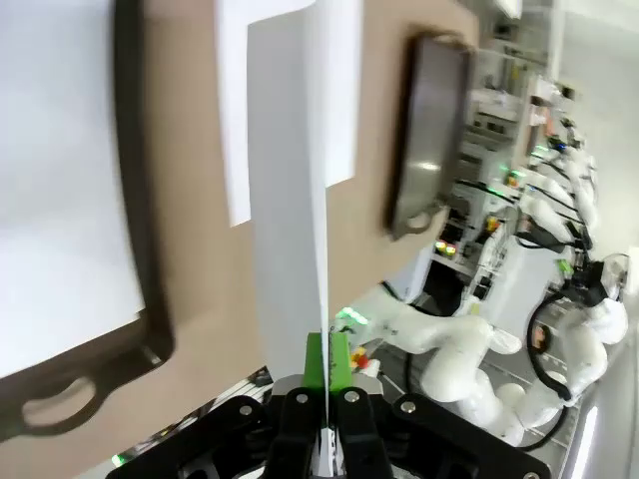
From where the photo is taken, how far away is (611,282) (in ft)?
1.761

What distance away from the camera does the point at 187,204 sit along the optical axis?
0.322 m

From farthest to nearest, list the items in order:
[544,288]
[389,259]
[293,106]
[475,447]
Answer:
1. [544,288]
2. [389,259]
3. [293,106]
4. [475,447]

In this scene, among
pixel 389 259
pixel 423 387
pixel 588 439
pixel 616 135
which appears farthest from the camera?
pixel 616 135

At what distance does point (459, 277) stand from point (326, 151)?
2540 mm

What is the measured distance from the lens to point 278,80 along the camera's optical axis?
0.140 m

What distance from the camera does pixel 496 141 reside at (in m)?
2.177

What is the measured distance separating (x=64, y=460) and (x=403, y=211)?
69.4 centimetres

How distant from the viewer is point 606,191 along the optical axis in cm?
386.3

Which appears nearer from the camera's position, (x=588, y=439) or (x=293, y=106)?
(x=293, y=106)

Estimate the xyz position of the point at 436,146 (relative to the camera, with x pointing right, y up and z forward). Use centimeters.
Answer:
(25.5, 19.6, 72.0)

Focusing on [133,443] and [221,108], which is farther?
[133,443]

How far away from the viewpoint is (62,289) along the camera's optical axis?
246 millimetres

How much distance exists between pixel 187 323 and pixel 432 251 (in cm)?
227.1

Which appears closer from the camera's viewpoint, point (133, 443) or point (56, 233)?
point (56, 233)

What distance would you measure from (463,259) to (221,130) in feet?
8.275

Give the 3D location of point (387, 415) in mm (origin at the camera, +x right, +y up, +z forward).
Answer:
(20, -51, 94)

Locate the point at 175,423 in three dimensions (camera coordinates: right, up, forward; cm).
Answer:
(-19.5, -25.6, 42.4)

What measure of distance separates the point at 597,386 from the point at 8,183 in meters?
5.015

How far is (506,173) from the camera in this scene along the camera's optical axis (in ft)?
7.699

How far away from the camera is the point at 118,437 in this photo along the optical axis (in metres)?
0.348

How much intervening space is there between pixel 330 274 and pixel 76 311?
398 millimetres

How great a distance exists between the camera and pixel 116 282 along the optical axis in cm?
28.7
